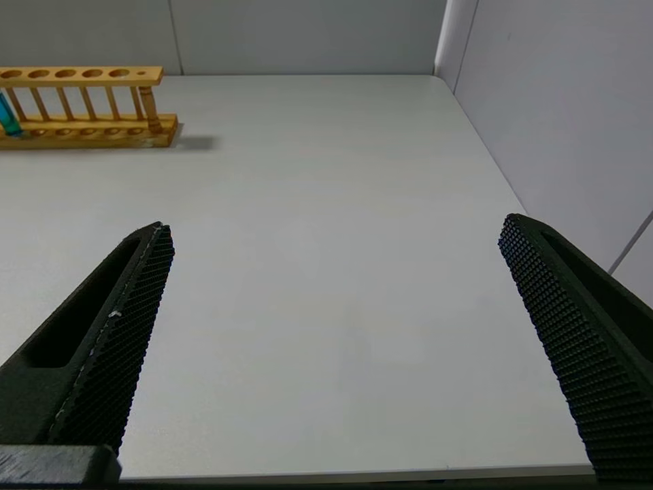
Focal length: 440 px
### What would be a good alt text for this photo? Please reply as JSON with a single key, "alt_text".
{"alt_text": "Open black gripper fingers over a white surface, with a wooden-looking rack at the back left"}

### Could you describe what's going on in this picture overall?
Two dark, ridged gripper fingers reach in from the left and right over a mostly empty white surface. A yellowish-brown rack with round holes stands at the back left, with a teal object partly visible at the photo's edge. Plain grey panels enclose the back and right side.

### Need depth of the teal tube at pixel (3, 112) from the camera. Measure in inches. Answer in JSON.
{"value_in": 19.8}

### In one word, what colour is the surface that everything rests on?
White

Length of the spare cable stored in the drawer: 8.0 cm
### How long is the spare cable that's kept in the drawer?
The spare cable is 8.0 cm long.

